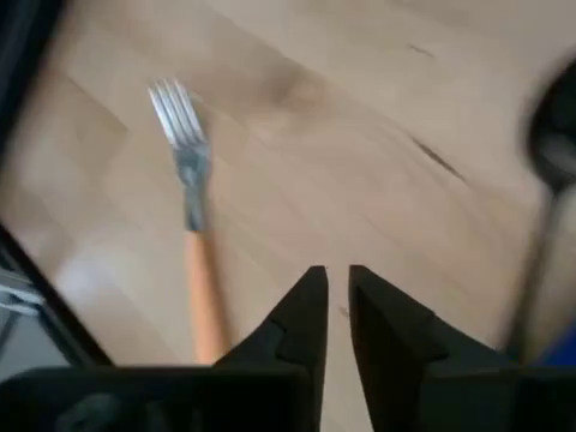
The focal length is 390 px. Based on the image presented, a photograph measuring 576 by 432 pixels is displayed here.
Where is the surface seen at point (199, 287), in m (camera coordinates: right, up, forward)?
(-0.054, -0.044, 0.242)

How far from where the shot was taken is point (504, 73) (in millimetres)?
163

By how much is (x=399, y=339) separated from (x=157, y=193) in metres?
0.22

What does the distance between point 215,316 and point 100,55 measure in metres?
0.20

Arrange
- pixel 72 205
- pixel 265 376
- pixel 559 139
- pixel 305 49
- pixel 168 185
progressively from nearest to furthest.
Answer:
pixel 265 376
pixel 559 139
pixel 305 49
pixel 168 185
pixel 72 205

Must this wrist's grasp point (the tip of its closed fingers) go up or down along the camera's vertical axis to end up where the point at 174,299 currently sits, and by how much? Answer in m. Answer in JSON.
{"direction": "down", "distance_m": 0.036}

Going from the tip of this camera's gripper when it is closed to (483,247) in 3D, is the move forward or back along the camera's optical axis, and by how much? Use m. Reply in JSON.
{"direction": "forward", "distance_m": 0.059}

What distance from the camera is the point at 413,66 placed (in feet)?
0.59

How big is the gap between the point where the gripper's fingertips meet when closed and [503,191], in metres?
0.10

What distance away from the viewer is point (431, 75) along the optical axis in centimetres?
17.7

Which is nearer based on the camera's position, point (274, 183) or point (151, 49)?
point (274, 183)

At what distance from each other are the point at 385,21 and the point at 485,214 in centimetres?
10.4

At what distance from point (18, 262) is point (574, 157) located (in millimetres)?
372

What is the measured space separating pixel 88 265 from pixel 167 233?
0.266ft

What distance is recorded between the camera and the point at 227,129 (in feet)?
0.76

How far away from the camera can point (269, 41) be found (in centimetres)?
21.6

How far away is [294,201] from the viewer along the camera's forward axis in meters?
0.21

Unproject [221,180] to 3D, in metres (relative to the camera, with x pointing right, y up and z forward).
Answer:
(-0.039, 0.021, 0.234)

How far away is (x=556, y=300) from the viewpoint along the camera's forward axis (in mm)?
154

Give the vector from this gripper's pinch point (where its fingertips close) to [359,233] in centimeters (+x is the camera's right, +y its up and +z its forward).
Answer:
(2.1, 0.9, 8.7)

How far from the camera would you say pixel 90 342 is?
28.3 centimetres

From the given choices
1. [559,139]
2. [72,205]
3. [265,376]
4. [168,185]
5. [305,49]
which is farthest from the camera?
[72,205]

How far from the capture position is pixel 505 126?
0.16 m

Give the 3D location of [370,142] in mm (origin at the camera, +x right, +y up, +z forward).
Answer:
(41, 37, 192)

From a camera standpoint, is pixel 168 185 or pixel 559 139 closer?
pixel 559 139

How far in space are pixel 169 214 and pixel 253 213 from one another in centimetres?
6.3

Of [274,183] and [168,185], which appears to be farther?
[168,185]
